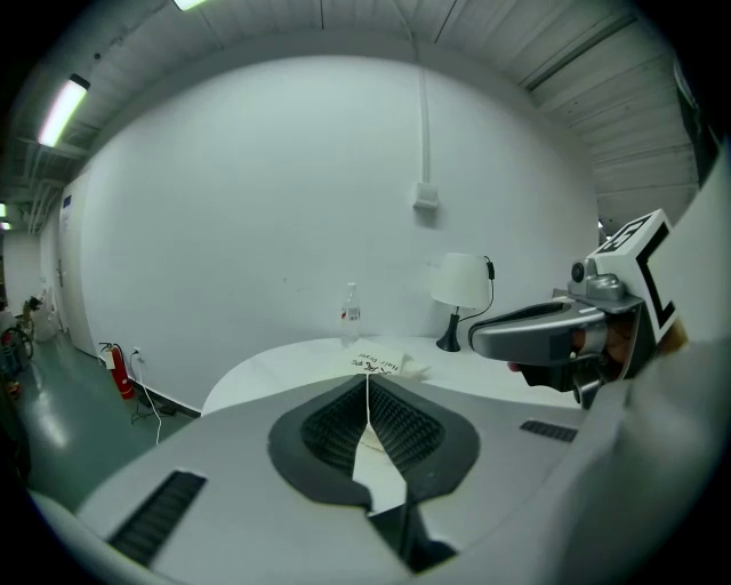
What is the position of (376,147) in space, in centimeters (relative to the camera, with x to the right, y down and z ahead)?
(3.7, -58.4, 57.5)

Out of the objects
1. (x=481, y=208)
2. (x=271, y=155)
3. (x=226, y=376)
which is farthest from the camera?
(x=481, y=208)

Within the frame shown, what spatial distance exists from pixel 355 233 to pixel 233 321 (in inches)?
25.18

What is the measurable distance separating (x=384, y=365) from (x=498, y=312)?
0.710 meters

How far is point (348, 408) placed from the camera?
84 mm

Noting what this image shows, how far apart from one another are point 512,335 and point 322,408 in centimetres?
13.0

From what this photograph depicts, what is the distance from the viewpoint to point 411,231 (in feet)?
2.120

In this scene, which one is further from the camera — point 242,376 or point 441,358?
point 441,358

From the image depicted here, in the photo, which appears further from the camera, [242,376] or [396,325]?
[396,325]

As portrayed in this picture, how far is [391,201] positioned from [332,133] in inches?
15.11

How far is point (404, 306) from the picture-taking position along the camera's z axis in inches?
27.26

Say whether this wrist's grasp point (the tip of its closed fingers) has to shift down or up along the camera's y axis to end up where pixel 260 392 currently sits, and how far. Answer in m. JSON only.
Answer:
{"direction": "down", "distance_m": 0.181}

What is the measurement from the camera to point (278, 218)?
1.942 ft

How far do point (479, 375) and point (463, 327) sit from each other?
11.66 inches

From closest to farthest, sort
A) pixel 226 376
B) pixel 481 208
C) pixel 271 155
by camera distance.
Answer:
pixel 226 376
pixel 271 155
pixel 481 208

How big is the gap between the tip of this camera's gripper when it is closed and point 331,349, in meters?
0.505

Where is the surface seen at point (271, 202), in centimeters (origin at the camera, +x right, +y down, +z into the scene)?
(-37.3, -35.0, 57.7)

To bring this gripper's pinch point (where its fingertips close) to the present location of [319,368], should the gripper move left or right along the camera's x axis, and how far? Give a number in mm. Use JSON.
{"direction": "left", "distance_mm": 145}

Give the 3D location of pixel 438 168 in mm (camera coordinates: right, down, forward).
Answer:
(300, -526, 608)

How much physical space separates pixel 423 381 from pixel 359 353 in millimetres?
195

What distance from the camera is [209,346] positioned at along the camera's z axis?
2.094 ft

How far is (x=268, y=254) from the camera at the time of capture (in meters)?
0.611

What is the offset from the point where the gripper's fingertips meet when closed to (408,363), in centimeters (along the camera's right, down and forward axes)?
(10.3, 14.0, 32.8)

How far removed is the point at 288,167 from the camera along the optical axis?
0.558m

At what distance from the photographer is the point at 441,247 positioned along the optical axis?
0.667m

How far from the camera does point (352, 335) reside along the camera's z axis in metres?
0.586
